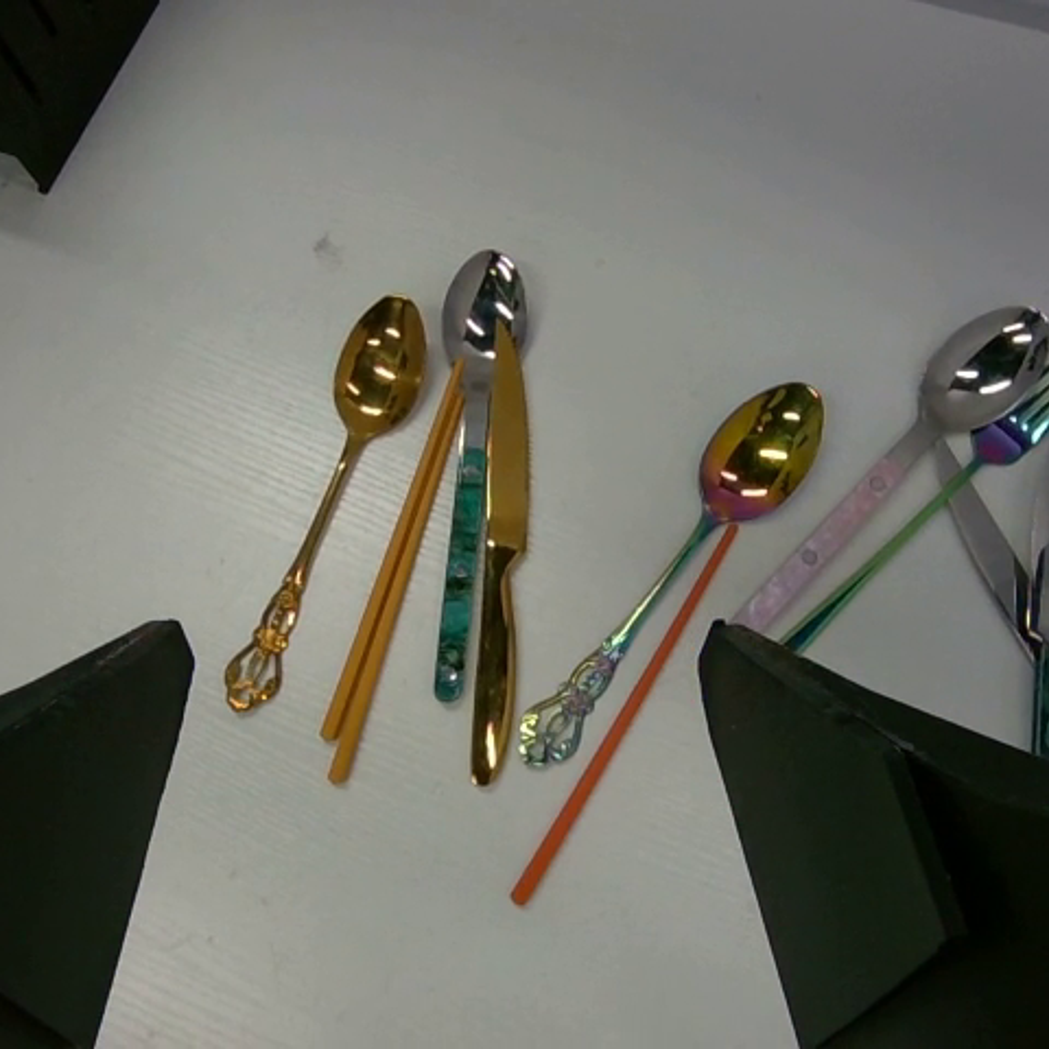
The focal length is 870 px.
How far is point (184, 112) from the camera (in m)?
0.481
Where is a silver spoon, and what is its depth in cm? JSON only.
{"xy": [486, 289], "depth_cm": 40.2}
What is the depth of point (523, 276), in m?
0.432
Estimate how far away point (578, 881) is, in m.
0.350
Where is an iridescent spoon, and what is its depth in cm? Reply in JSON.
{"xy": [759, 453], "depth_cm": 36.9}
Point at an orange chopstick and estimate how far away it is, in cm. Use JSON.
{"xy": [617, 731], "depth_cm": 36.3}
